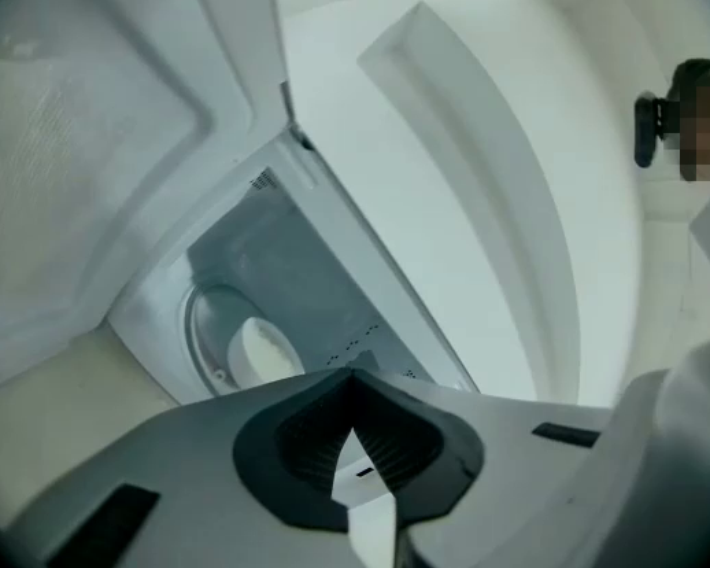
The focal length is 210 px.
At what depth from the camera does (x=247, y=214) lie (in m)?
0.26

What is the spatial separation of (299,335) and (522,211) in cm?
64.2

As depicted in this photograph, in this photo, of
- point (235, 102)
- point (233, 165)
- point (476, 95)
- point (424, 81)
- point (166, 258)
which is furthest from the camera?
point (424, 81)

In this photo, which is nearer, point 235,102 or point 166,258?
point 235,102

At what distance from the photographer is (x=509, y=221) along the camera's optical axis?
50.3cm

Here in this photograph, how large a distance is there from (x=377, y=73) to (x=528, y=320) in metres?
0.90

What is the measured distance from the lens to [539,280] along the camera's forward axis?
1.833 ft

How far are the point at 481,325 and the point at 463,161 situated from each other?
469mm

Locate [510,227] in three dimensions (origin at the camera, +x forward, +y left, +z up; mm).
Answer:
(509, -460, 158)

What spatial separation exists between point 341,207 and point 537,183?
52.2 cm

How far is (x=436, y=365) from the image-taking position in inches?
7.29

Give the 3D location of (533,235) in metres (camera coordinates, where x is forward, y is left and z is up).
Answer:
(0.470, -0.512, 0.127)

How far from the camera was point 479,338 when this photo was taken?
57.4 centimetres

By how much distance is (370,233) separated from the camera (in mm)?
141

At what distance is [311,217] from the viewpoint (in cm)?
13.2

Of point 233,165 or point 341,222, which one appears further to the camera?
point 341,222

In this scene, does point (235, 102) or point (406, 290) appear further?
point (406, 290)

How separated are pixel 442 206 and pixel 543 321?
656mm

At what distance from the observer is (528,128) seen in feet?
0.96

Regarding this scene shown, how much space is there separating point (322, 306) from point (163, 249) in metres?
0.31

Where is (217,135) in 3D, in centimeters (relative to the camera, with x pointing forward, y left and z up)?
(7.0, 6.4, 6.6)

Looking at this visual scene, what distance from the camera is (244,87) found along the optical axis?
0.06 meters

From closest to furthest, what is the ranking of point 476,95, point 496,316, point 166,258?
1. point 166,258
2. point 476,95
3. point 496,316
